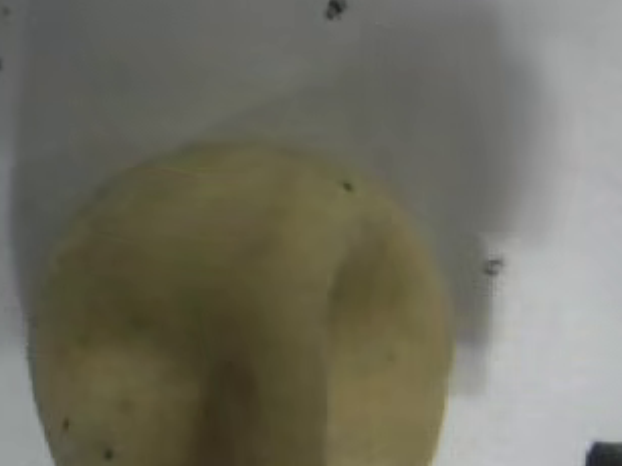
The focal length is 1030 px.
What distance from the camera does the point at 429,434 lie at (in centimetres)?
14.3

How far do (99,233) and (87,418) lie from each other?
2.3 cm

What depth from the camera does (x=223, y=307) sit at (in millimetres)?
118

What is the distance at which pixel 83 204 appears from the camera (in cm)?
14.7

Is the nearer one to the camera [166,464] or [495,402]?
[166,464]

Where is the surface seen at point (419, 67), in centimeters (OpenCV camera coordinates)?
(1.5, -2.3, 14.9)

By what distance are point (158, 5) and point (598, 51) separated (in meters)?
0.062

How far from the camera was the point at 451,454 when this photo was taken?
16.5cm

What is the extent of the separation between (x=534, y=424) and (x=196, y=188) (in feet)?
0.230

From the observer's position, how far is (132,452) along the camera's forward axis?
0.120 m

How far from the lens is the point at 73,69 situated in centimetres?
14.3

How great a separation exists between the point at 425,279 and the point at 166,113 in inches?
1.69

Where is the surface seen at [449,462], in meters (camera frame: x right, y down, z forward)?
(0.021, 0.036, 0.165)

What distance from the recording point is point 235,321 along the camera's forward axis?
11.7 cm

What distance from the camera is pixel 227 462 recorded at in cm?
11.8

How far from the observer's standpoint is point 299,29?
145 millimetres

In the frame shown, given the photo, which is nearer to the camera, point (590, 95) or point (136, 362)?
point (136, 362)

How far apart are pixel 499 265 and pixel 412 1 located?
4.1cm

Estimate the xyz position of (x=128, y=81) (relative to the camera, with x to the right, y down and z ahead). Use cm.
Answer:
(-2.6, -2.1, 14.4)
